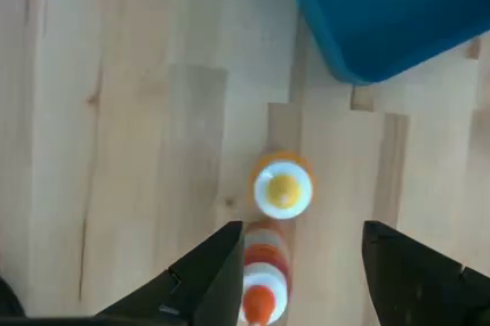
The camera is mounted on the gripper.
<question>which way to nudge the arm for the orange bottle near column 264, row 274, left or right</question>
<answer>Relative to the gripper, the orange bottle near column 264, row 274 is on the left.</answer>
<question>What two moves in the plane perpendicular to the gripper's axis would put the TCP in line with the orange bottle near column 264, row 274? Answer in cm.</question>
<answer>The alignment correction needed for the orange bottle near column 264, row 274 in the tool frame is 1.6 centimeters to the left and 4.8 centimeters down.</answer>
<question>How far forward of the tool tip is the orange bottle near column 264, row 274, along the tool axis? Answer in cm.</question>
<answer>For the fingertips to be even with the orange bottle near column 264, row 274, the arm must advance 5.3 centimeters.</answer>
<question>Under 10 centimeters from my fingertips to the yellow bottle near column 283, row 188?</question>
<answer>yes</answer>
